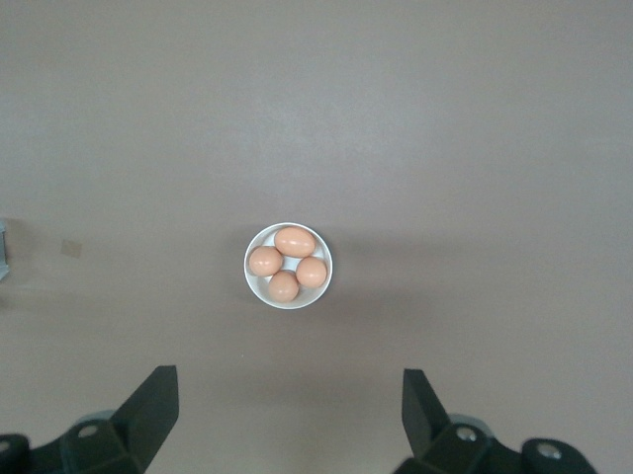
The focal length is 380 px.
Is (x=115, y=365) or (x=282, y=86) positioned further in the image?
(x=115, y=365)

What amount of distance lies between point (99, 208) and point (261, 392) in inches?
14.54

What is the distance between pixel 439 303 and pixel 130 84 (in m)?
0.542

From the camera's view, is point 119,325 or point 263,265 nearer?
point 263,265

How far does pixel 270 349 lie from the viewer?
58.2 centimetres

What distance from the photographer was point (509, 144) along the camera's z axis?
1.728 feet

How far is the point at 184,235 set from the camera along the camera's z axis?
0.561 meters

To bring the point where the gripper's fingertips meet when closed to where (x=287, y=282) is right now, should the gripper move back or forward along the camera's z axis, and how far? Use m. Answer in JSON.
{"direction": "forward", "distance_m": 0.353}

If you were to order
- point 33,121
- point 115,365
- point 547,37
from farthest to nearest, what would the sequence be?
point 115,365
point 33,121
point 547,37

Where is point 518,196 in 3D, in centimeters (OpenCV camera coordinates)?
(28.2, -6.0, 53.7)

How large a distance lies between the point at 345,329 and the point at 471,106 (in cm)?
36.3

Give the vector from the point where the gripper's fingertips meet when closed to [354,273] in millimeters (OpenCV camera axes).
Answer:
(63, -9, 397)

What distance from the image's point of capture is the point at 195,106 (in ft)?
1.748

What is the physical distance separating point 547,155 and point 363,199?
262 millimetres

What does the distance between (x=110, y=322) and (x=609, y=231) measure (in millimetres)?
750

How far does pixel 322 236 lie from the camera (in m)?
0.554

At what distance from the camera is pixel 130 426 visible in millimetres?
113

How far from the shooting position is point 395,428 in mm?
595

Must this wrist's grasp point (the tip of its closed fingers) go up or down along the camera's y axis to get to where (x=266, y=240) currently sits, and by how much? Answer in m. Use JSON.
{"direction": "up", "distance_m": 0.057}

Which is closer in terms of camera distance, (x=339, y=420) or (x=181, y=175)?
(x=181, y=175)

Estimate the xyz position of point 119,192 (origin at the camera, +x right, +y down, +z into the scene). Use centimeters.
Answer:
(-29.1, -6.8, 55.4)

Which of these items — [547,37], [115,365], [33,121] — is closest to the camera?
[547,37]

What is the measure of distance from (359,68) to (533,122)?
250mm

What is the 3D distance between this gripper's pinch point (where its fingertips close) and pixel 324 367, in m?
0.443

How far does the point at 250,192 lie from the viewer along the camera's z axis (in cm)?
54.8

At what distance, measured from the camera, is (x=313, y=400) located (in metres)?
0.593

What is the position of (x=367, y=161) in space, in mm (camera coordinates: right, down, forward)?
(68, -108, 536)
